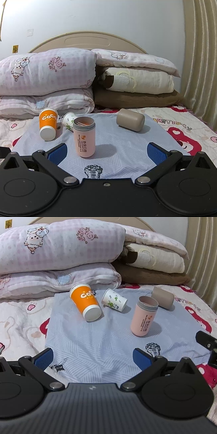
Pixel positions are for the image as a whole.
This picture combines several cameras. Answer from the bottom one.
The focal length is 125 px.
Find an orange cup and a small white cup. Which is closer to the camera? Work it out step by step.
Orange cup: pixel (85, 304), depth ≈ 38.5 cm
Small white cup: pixel (114, 299), depth ≈ 42.4 cm
Compare the depths: 38.5 < 42.4
Answer: orange cup
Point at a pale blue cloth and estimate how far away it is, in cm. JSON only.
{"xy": [98, 343], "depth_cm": 33.0}
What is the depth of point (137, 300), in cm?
52.9
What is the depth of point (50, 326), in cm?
38.7
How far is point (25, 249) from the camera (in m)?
0.374
